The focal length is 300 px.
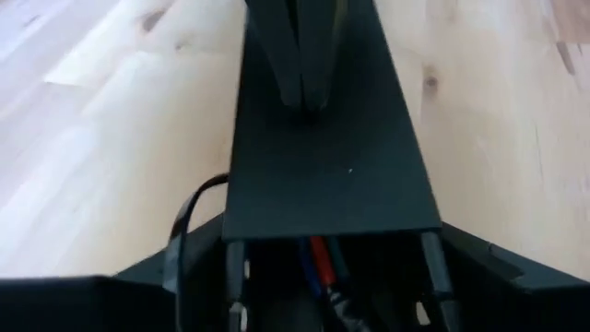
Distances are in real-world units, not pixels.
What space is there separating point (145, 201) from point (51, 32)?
0.544 feet

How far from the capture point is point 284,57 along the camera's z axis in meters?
0.085

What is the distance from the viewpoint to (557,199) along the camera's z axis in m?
0.112

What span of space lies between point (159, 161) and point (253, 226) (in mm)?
85

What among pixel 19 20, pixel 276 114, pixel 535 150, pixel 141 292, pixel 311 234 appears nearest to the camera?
pixel 141 292

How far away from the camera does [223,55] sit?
0.591ft

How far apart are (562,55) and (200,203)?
0.691ft

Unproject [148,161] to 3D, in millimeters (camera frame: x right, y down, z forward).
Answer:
(-69, -3, 139)

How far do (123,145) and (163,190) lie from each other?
3.8 cm

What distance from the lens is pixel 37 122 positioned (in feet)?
0.509

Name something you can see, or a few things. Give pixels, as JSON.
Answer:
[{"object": "thin dark strip", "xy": [182, 221]}]

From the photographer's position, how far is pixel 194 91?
0.163m

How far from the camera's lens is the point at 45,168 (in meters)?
0.140

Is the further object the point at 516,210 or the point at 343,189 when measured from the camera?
the point at 516,210

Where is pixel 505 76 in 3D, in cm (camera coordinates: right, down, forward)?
(11.1, -4.9, 15.8)

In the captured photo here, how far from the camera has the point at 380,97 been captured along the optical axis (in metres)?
0.097

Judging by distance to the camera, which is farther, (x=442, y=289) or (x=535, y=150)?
(x=535, y=150)

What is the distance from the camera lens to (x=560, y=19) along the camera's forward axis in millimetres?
190
